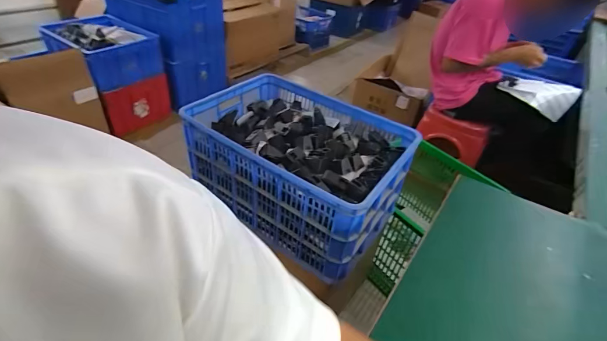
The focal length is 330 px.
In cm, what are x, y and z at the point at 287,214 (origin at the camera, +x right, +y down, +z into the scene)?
(-4.1, 11.2, 83.6)

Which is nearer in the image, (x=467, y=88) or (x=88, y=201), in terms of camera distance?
(x=88, y=201)

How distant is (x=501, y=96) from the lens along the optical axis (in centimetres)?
134.4

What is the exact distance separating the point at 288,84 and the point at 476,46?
726mm

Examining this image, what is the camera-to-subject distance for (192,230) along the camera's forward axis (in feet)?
0.645

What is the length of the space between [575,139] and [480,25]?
24.24 inches

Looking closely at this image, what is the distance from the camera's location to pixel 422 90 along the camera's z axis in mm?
2357

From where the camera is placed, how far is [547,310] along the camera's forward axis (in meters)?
0.485

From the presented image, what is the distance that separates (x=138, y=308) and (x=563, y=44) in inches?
105.55

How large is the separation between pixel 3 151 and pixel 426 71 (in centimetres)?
244.3

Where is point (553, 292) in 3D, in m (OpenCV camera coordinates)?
(0.388, 0.191, 0.510)

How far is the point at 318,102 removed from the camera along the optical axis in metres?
1.081

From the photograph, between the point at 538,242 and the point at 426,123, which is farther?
the point at 426,123

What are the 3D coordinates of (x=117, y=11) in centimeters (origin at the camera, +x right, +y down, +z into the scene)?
(-125.1, -107.1, 220.4)

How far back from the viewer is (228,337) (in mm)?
234

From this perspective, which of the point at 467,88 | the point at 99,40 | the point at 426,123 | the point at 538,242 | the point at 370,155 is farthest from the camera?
the point at 99,40

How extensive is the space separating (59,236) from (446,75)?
1503 millimetres

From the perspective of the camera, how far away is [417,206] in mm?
1623

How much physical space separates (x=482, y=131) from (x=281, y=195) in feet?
3.486

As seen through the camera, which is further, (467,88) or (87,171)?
(467,88)

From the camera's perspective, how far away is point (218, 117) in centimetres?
105.6

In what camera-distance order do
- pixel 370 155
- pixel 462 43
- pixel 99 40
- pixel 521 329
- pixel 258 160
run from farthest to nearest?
pixel 99 40 > pixel 462 43 > pixel 370 155 > pixel 258 160 > pixel 521 329

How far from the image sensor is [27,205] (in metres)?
0.144
